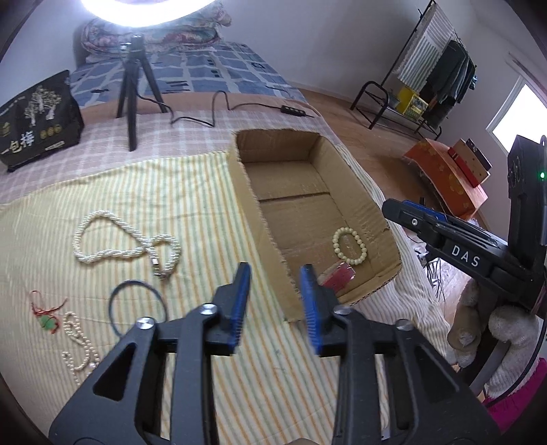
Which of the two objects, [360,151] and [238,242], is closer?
[238,242]

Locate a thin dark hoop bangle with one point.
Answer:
[137, 306]

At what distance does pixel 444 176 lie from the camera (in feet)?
3.695

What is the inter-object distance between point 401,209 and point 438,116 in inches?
98.49

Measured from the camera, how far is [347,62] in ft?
4.817

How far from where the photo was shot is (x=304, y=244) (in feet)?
0.905

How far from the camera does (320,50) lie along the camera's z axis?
4.328 feet

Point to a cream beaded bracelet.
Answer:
[349, 245]

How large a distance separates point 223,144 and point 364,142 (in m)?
1.302

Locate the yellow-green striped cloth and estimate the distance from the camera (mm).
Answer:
(191, 205), 259 mm

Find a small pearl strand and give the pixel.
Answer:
[87,356]

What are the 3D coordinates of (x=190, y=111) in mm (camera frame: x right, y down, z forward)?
(-178, -224, 385)

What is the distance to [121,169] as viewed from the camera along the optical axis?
24.7cm

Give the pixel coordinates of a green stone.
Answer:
(48, 323)

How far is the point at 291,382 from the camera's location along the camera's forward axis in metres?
0.173

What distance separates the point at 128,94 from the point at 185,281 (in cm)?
30.7

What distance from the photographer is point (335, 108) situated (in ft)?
5.195

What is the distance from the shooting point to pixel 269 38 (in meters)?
1.152

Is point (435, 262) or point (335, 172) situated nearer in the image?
point (335, 172)

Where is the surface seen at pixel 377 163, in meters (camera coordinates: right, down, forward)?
(0.672, -0.341, 1.226)

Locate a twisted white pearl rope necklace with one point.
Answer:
(120,241)

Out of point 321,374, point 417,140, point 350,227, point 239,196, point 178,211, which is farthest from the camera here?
point 417,140

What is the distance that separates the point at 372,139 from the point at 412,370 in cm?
171.0
